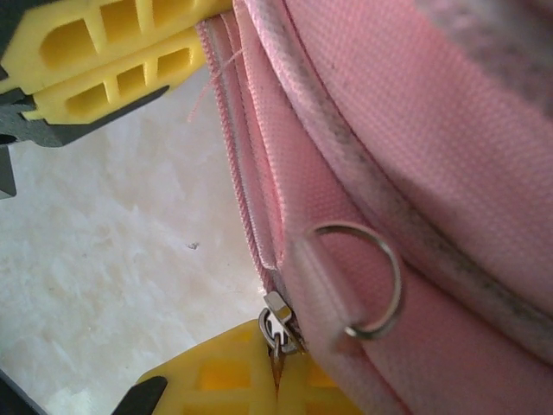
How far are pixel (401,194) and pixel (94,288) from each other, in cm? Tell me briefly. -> Taking depth into account, pixel (401,194) and pixel (94,288) are 20.9 cm apart.
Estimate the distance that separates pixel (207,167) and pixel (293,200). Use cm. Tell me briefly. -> distance from pixel (207,167) to pixel (293,200) is roughly 10.8 cm
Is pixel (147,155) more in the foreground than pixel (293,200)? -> No
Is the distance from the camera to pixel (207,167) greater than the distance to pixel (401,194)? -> Yes
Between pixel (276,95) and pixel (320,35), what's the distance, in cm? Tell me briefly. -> The 3D distance between pixel (276,95) and pixel (320,35) comes to 1.6 cm.
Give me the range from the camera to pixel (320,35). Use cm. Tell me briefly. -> Measured from the camera, pixel (320,35) is 6.9 cm away.
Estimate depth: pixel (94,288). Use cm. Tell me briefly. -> Pixel (94,288) sits 21.5 cm from the camera.
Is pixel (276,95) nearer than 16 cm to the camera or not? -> Yes
